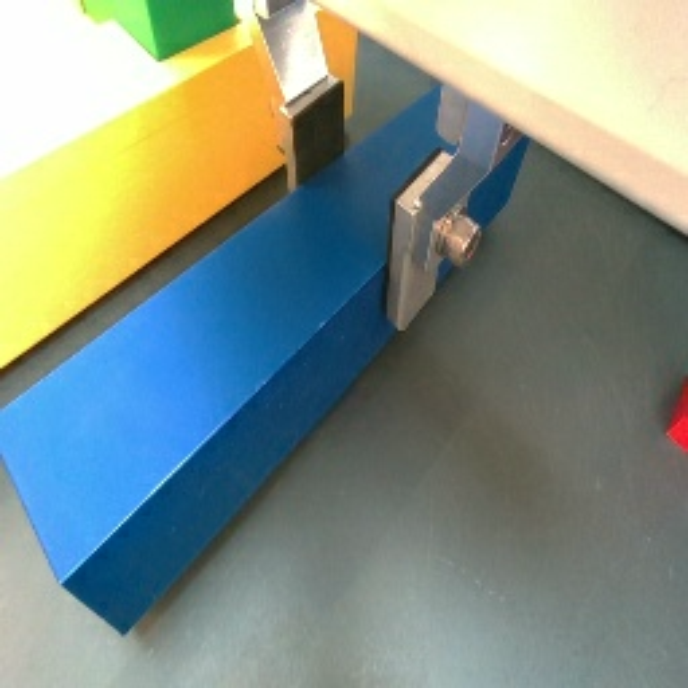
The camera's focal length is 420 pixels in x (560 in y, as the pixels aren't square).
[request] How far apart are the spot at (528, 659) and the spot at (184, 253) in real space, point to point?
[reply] Around 17.0 cm.
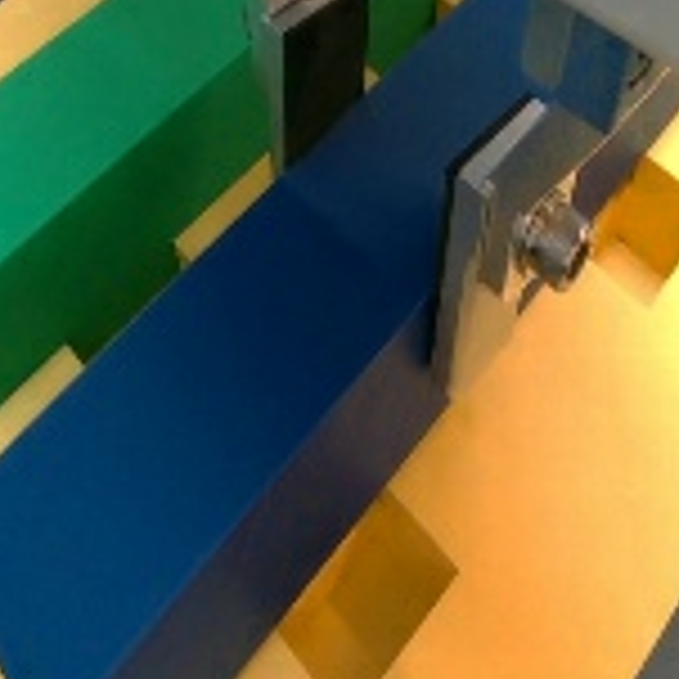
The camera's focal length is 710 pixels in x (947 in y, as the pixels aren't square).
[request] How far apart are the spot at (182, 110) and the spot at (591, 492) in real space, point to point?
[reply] Around 11.2 cm.
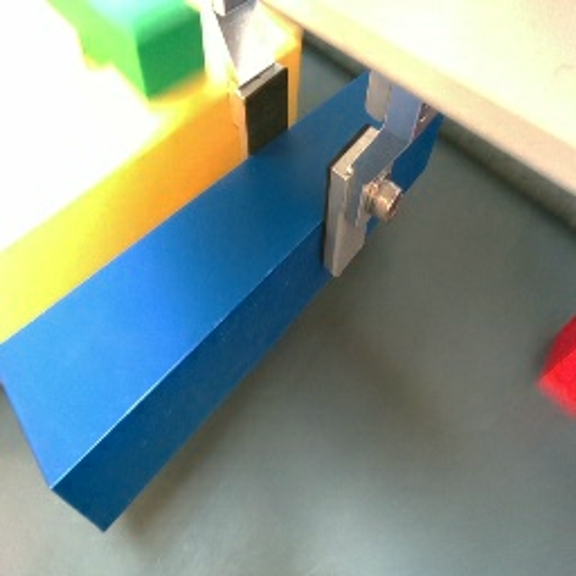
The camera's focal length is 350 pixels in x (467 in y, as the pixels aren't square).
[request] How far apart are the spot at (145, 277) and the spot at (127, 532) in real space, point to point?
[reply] Around 8.6 cm.
